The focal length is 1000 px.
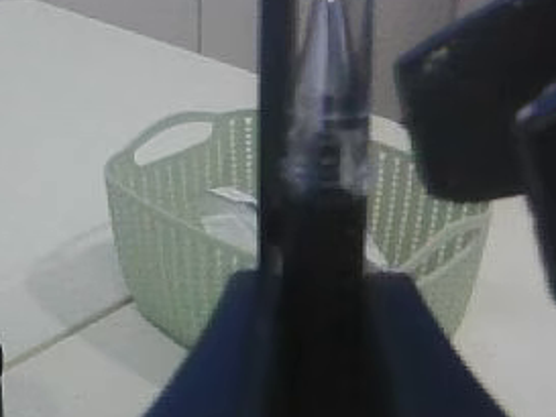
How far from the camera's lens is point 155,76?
0.985 m

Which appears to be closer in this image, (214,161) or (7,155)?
(214,161)

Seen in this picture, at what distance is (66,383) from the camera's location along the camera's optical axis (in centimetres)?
56.8

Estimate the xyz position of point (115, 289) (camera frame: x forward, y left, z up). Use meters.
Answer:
(0.648, 0.103, -0.051)

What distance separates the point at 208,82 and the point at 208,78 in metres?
0.012

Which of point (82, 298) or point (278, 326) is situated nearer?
point (278, 326)

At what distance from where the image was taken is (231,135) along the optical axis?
674 mm

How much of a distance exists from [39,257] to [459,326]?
0.277 metres

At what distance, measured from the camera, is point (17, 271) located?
66.4 cm

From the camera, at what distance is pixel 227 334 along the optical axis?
10.3 cm

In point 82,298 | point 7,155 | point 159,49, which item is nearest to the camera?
point 82,298

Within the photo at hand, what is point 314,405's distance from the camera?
115 millimetres

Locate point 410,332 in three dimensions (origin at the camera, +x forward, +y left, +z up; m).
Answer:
(0.103, -0.013, -0.012)

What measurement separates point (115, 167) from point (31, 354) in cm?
11.5

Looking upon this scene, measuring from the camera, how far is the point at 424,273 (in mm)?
530

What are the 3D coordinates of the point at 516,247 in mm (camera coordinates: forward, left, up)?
(713, -168, -27)

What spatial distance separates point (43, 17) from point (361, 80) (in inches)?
43.03

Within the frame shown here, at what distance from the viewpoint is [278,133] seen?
11.0 centimetres

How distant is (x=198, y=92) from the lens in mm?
951

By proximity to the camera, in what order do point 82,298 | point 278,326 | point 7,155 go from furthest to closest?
point 7,155
point 82,298
point 278,326

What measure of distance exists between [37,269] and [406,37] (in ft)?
4.599

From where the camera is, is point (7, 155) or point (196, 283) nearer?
point (196, 283)

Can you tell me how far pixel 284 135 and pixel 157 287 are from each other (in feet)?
1.581
